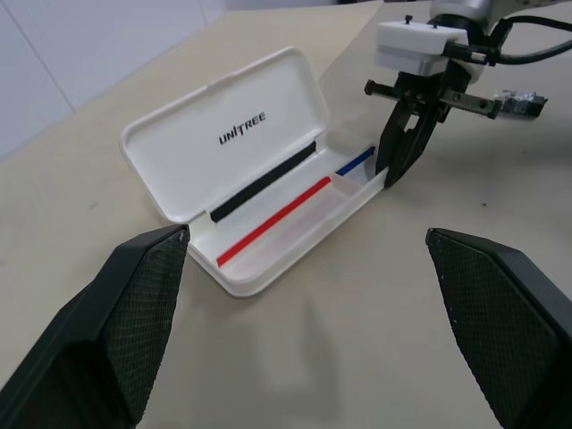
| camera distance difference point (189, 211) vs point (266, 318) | 5 cm |
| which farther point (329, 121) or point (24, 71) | Point (24, 71) |
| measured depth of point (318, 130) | 36 cm |
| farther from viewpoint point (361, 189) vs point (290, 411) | Point (361, 189) |
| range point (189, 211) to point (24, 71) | 44 cm |
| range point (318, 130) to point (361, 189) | 10 cm |
